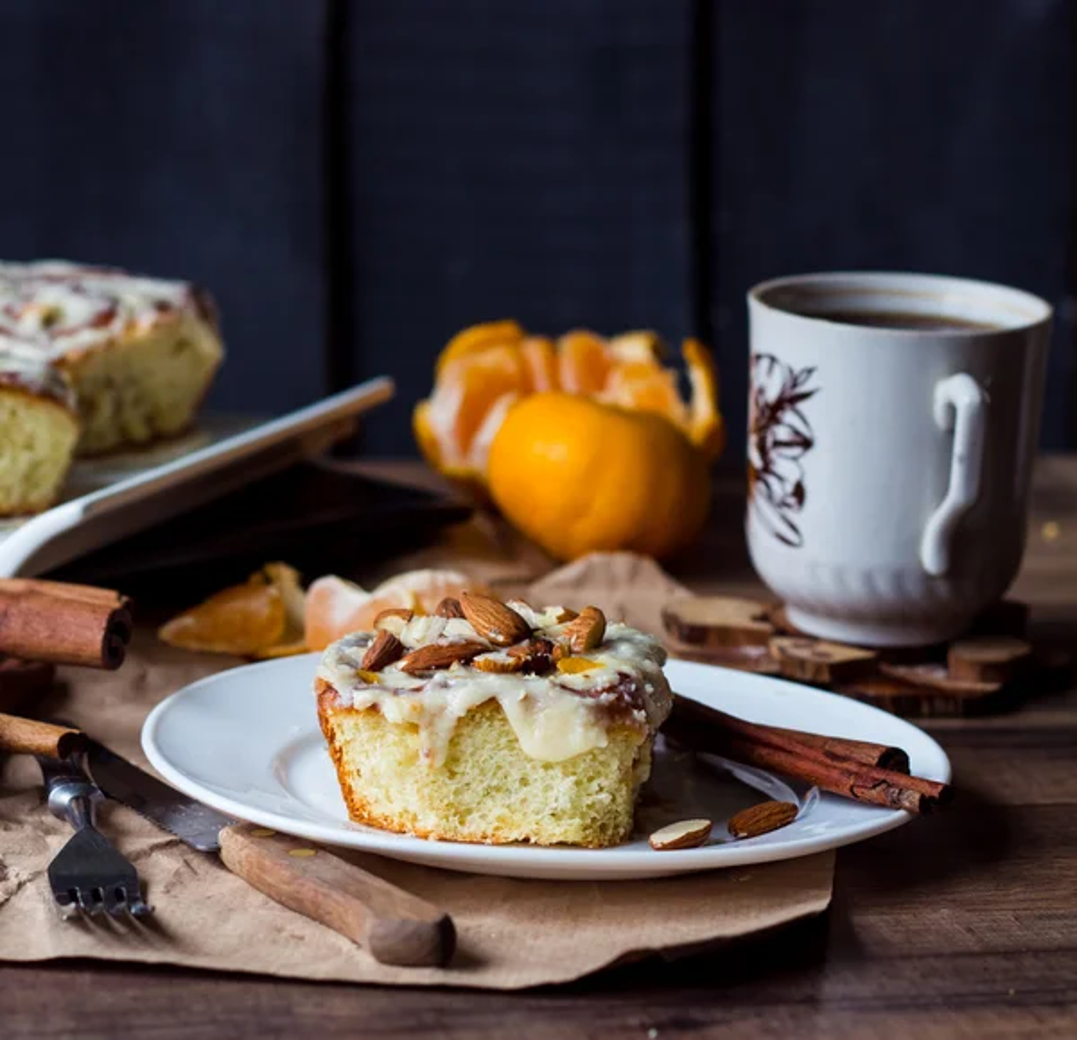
Query: From where the camera stands, is pixel (984, 521) or the cinnamon stick seen at (803, 758) closer?
Result: cinnamon stick seen at (803, 758)
Query: How much distance separates the camera from the metal fork, in centimetres? Leave out the unit.
Result: 52.2
Query: Range to the white ceramic plate seen at (300, 791), in centimetres? Leave out the unit.
Result: 55.1
Query: Give me the depth of the white ceramic mug. Give it in centimetres. Leave out the unit.
Result: 63.4
